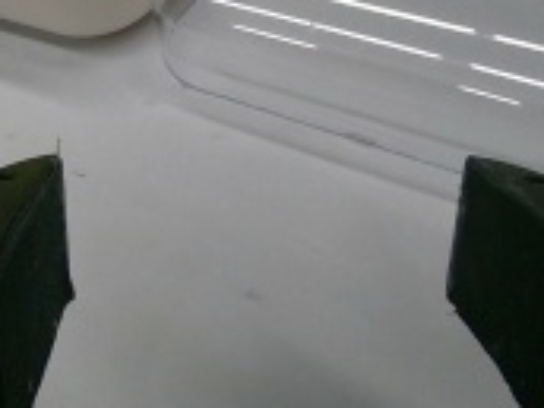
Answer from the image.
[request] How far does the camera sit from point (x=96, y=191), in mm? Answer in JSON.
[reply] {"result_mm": 161}
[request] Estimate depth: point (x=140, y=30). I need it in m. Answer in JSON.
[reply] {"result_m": 0.194}
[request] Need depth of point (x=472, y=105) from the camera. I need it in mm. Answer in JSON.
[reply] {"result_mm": 168}
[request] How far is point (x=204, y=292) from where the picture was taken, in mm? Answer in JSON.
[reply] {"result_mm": 144}
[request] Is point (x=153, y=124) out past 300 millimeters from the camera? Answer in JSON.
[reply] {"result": false}
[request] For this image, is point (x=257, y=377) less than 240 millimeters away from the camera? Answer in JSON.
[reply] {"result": true}
